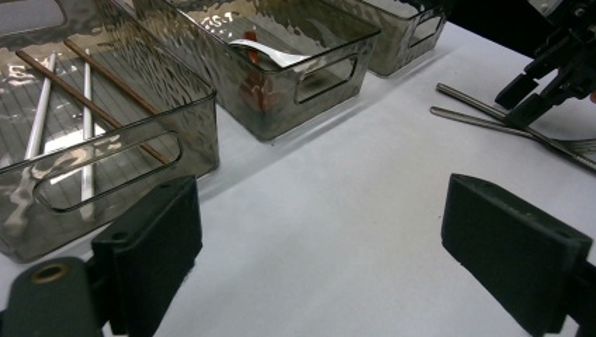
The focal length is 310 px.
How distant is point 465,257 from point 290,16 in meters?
0.390

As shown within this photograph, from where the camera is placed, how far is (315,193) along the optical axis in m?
0.259

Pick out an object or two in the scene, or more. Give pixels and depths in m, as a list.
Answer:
- cutlery handles (480, 106): 0.367 m

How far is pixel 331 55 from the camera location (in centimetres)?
27.1

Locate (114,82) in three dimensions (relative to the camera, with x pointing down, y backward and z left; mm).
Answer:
(-90, -314, 190)

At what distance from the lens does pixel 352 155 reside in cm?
29.4

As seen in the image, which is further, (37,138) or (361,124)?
(361,124)

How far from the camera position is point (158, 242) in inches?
2.74

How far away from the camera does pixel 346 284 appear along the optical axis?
210mm

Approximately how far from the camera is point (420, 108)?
35.9 centimetres

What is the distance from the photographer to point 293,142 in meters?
0.296

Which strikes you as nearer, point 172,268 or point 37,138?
point 172,268

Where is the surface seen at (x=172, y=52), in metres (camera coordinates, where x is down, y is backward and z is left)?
(-0.093, -0.243, 0.101)

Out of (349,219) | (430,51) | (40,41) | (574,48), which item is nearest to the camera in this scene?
(349,219)

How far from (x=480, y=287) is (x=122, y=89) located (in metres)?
0.363

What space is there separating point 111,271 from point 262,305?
0.150m

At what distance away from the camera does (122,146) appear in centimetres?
18.3

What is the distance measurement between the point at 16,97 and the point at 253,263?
284mm
